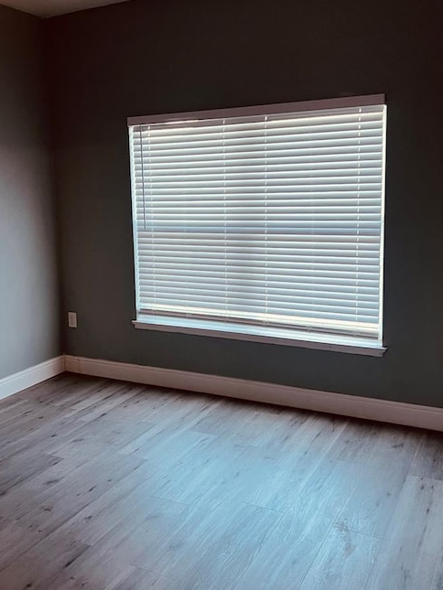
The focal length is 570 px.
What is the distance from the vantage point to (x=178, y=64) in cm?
371

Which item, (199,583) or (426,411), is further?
(426,411)

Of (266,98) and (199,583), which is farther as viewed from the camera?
(266,98)

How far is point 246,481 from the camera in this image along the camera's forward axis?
9.26 ft

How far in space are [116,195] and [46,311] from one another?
1.06 m

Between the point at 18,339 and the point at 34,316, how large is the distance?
0.22 m

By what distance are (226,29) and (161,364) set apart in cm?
233

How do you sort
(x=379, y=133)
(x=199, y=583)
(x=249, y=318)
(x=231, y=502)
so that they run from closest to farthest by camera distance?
1. (x=199, y=583)
2. (x=231, y=502)
3. (x=379, y=133)
4. (x=249, y=318)

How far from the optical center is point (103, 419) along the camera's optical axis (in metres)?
3.57

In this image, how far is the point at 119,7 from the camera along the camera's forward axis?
384 cm

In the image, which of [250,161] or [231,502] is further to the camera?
[250,161]

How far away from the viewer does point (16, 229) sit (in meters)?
4.00

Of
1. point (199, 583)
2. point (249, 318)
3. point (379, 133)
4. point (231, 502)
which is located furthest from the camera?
point (249, 318)

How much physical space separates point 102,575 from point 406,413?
79.0 inches

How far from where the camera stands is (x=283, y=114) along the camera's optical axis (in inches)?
135

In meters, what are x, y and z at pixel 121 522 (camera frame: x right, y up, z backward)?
(-0.43, -0.98, -2.48)

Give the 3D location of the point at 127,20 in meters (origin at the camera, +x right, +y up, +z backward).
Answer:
(-0.65, 1.91, -3.83)

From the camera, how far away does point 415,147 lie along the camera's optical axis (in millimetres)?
3141

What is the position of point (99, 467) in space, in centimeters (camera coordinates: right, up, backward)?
(-63, -89, -296)

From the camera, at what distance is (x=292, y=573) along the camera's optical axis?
7.11 feet

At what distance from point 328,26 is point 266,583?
2.88m

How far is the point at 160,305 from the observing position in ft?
13.5

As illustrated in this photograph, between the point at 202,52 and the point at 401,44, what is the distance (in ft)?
4.09
